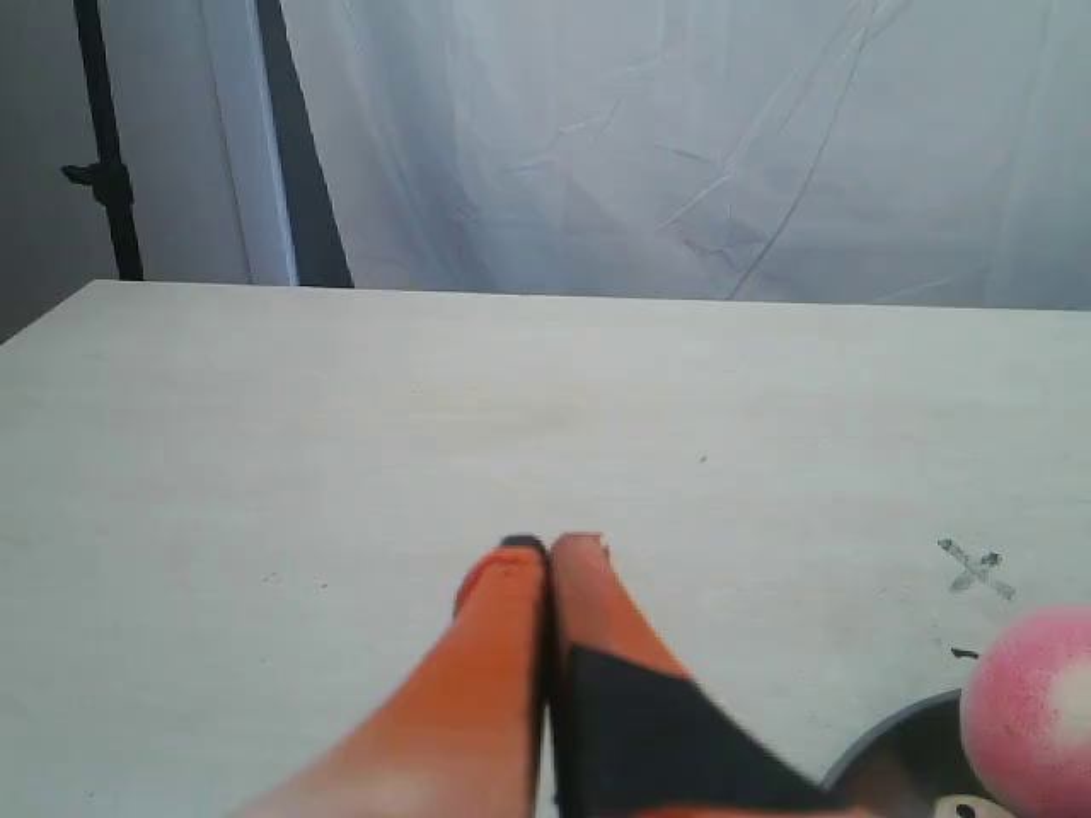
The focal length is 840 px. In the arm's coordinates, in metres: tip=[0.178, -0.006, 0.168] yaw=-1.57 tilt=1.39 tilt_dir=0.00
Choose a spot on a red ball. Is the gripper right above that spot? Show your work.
Red ball: pixel (1028, 691)
Spot straight below the gripper: below the image
Offset right in the image ≈ 0.144 m
Offset up in the image ≈ 0.080 m
Image right, in the arm's axes = (cos(yaw), sin(yaw)) = (cos(-1.57), sin(-1.57)) = (0.001, -1.000)
Image up, in the arm's axes = (-sin(yaw), cos(yaw)) = (1.000, 0.001)
Move = offset right * image right + offset up * image up = 0.144 * (0.001, -1.000) + 0.080 * (1.000, 0.001) = (0.080, -0.144) m
Goal = tip + move = (0.178, -0.006) + (0.080, -0.144) = (0.258, -0.150) m
Distance to move = sqrt(0.080^2 + (-0.144)^2) = 0.165 m
Lined up (within 0.02 m)? 0.165 >= 0.02, so no
